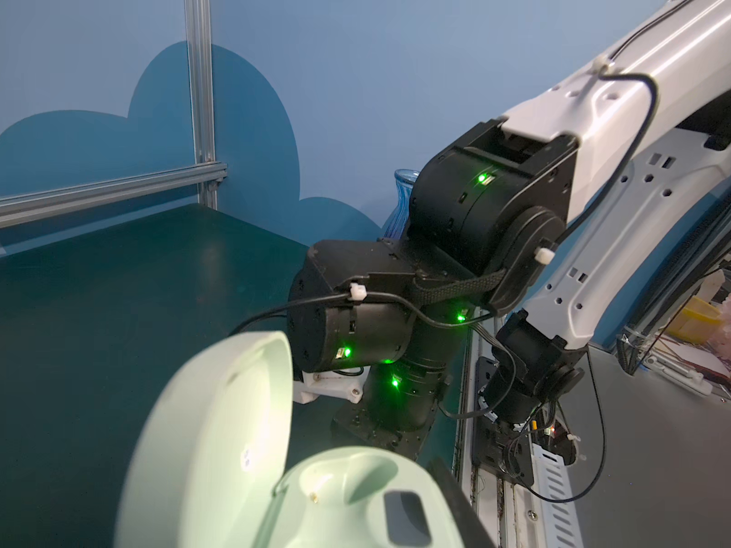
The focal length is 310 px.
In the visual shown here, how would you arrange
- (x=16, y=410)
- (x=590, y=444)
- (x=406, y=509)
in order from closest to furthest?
(x=406, y=509)
(x=16, y=410)
(x=590, y=444)

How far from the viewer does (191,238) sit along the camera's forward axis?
0.635m

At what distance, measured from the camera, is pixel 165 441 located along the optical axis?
0.062 metres

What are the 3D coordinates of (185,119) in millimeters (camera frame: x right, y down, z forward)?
(-405, -317, 701)

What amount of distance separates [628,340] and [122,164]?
104.9 centimetres

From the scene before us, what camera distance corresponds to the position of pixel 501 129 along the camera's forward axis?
20.4cm

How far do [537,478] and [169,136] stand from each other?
0.873 metres

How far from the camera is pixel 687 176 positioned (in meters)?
0.272

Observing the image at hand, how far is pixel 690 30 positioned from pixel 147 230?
0.761m

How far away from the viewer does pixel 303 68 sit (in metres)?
0.644

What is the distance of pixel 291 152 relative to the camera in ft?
2.346

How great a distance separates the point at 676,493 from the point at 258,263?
2.379ft

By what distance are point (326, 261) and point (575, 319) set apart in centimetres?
29.8

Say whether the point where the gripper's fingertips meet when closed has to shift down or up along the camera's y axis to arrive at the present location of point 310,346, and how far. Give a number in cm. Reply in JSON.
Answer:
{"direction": "up", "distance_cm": 2.0}

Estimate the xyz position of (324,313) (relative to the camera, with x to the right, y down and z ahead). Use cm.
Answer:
(-2.2, 2.0, 15.8)

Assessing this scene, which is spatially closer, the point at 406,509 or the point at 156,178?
the point at 406,509

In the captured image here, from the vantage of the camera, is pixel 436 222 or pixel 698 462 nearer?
pixel 436 222

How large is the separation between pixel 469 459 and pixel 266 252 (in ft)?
1.707

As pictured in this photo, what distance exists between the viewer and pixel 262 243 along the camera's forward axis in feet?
2.267

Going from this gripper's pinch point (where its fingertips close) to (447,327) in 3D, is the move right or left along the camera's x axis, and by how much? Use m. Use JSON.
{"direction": "right", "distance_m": 0.057}

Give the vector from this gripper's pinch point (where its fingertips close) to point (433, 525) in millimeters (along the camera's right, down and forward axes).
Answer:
(20, -11, -28)

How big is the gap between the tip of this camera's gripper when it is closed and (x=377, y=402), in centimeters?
14.4

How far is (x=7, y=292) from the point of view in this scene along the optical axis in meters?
0.401

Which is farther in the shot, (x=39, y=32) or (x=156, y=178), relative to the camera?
(x=156, y=178)

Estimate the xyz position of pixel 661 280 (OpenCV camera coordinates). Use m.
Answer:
(0.538, 0.013, 0.591)

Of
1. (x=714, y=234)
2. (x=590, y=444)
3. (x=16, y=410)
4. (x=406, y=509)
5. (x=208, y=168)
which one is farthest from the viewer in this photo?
(x=208, y=168)

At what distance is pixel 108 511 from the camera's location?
233mm
